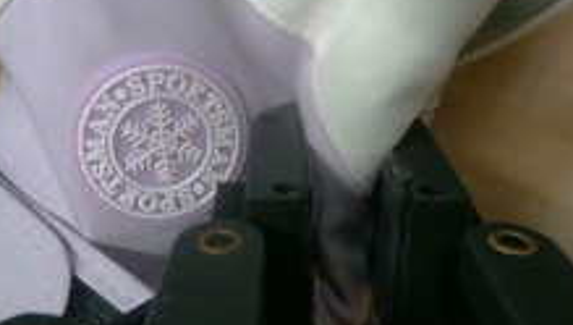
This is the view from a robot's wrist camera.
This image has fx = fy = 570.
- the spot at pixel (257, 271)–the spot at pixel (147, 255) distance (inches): 1.3
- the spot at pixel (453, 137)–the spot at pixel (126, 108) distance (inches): 4.1
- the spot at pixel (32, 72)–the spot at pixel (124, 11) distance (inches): 0.7
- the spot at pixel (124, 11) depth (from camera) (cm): 8.4
